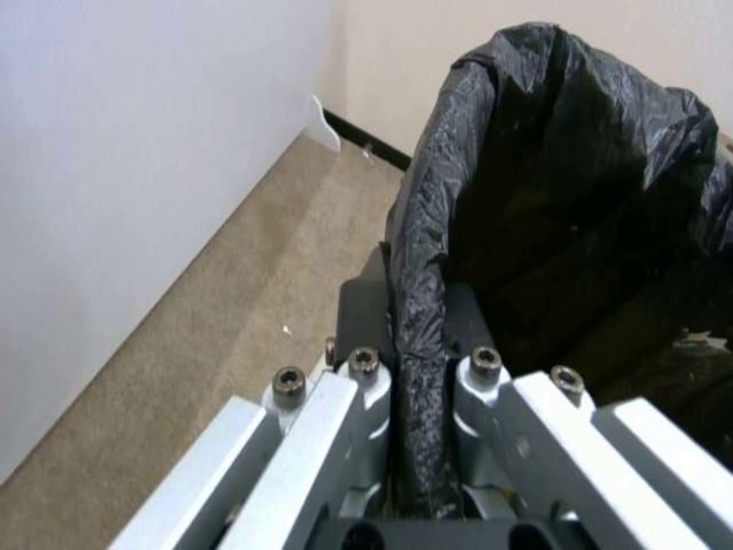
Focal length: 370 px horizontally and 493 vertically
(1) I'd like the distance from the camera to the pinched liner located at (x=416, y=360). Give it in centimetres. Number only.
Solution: 9.2
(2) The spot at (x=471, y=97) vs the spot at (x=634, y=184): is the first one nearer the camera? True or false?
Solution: true
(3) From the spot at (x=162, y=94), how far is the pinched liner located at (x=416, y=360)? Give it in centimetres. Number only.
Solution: 49.2
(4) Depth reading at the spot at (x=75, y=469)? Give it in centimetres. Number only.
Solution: 44.8
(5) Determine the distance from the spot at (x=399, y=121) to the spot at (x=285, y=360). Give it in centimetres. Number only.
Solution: 86.7
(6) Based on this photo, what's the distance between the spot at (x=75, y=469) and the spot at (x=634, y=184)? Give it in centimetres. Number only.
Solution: 58.7
